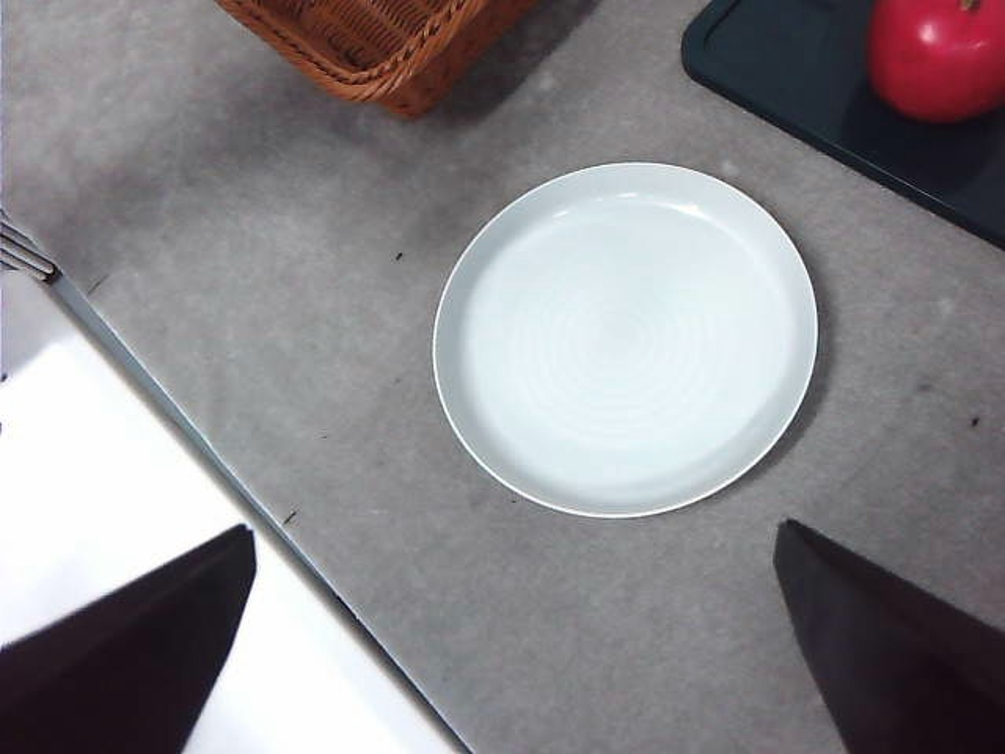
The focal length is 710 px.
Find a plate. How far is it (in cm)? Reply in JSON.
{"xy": [627, 336], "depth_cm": 35.9}
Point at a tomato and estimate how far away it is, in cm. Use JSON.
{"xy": [941, 54], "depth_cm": 30.4}
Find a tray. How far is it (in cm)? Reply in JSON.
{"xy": [785, 80], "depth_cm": 38.2}
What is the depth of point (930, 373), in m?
0.320
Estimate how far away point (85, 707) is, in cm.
8.2
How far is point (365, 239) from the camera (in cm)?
42.6
